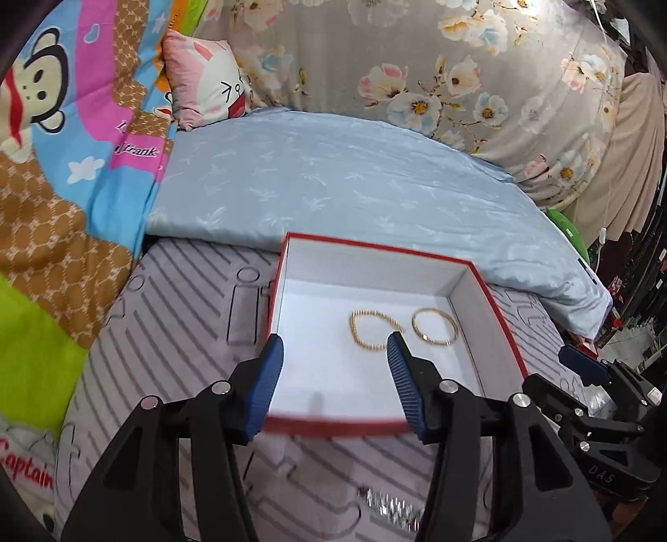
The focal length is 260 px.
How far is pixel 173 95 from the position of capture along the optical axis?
0.50 meters

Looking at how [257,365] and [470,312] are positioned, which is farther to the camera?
[470,312]

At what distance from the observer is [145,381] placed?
0.535 feet

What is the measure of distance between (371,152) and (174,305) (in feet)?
2.03

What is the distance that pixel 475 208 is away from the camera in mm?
537

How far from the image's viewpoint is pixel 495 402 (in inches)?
2.66

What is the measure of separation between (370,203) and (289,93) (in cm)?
73.9

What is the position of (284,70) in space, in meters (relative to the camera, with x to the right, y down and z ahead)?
(-0.183, -0.751, 0.732)

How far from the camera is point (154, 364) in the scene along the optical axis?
0.18 metres

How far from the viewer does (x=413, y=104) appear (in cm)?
83.2

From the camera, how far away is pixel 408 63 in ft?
2.26

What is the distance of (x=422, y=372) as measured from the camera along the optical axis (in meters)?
0.08

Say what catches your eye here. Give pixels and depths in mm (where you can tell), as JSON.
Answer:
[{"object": "red box", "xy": [496, 321], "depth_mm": 230}, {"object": "pink cat pillow", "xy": [209, 75], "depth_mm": 525}, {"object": "light blue folded quilt", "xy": [354, 184], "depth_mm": 453}, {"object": "gold bangle", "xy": [435, 325]}, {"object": "gold beaded bracelet", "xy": [369, 332]}, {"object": "silver watch band", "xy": [390, 507]}]

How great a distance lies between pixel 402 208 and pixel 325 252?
0.21m

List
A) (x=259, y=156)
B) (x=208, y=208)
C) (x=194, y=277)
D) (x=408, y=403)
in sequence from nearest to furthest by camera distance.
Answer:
(x=408, y=403), (x=194, y=277), (x=208, y=208), (x=259, y=156)

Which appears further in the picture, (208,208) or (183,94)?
(183,94)

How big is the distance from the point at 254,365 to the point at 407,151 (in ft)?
2.80

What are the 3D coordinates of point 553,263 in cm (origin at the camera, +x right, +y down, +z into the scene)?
(53.6, -1.8, 45.5)
